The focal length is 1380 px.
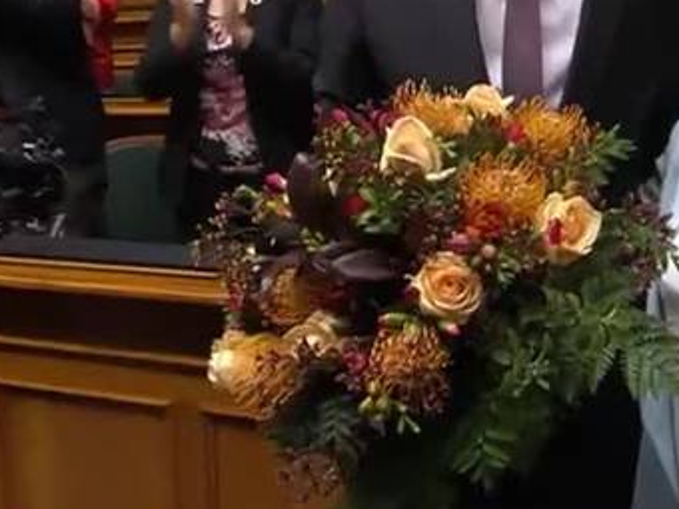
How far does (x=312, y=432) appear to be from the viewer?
123 cm

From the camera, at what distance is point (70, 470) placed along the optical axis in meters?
2.58

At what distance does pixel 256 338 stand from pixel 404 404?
0.18 m

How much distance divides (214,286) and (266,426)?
96 centimetres

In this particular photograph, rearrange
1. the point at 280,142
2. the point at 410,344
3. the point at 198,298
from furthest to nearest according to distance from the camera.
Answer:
the point at 280,142 → the point at 198,298 → the point at 410,344

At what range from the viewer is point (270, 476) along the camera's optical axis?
2.33 m

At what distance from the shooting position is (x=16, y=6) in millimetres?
2678

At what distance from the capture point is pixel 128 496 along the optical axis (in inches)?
99.1

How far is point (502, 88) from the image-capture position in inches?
59.2

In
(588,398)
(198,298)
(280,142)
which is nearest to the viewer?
(588,398)

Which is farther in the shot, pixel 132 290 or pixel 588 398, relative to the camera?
pixel 132 290

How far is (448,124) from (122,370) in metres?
1.36

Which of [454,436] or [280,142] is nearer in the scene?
[454,436]

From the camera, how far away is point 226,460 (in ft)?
7.82

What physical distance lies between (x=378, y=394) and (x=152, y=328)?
50.8 inches

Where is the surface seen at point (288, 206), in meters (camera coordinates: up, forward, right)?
(0.04, 1.28, -0.05)

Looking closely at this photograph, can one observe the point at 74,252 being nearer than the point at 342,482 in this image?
No

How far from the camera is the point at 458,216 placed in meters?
1.17

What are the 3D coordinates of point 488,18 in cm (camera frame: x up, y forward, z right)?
(26, 152, 17)

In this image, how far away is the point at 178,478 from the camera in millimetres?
2434

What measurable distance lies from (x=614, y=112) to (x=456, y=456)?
51cm

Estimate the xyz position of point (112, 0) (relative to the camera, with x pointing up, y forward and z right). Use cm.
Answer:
(71, 390, -62)

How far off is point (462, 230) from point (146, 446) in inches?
55.8
